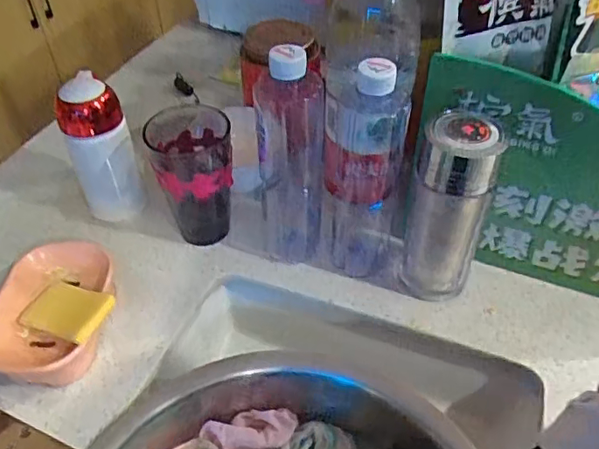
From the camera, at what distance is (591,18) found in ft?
1.330

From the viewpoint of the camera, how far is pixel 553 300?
22.40 inches

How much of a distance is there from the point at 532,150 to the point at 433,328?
191mm

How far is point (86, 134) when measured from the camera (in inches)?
22.49

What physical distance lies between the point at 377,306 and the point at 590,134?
0.820 ft

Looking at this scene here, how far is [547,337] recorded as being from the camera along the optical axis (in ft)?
1.749

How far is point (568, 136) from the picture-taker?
0.467m

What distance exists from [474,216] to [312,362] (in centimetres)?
19.9

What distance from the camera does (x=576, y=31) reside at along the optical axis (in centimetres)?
41.2

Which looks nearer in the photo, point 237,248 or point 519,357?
point 519,357

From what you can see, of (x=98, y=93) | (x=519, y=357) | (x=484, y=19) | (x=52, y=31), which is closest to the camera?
(x=484, y=19)

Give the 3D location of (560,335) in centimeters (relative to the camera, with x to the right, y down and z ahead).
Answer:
(25.3, 10.8, 53.5)

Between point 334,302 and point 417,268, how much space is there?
0.092 m

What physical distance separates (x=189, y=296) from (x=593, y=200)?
0.401 metres

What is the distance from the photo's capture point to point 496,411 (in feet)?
1.782

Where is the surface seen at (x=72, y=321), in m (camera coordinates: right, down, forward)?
(-0.204, 0.087, 0.494)

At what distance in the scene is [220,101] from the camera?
924 mm

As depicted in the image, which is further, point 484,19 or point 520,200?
point 520,200

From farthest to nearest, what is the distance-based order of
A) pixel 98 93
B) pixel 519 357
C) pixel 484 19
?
pixel 98 93
pixel 519 357
pixel 484 19

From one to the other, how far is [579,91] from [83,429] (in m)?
0.502

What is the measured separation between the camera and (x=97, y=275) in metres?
0.564

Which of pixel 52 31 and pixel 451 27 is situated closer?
pixel 451 27

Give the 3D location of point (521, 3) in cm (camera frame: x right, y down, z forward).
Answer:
(18.6, -18.5, 46.0)
